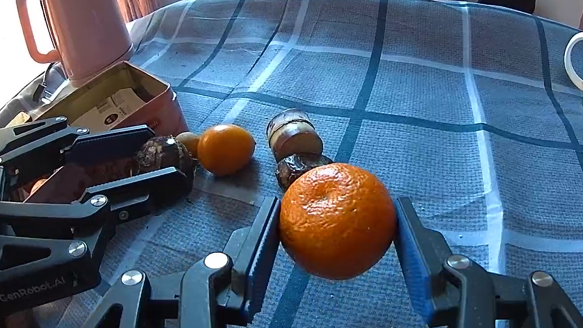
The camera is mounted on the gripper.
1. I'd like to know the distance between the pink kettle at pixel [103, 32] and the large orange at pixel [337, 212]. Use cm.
47.8 cm
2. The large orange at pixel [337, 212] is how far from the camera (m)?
0.098 m
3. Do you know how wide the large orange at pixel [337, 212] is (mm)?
43 mm
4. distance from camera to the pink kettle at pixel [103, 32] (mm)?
343 mm
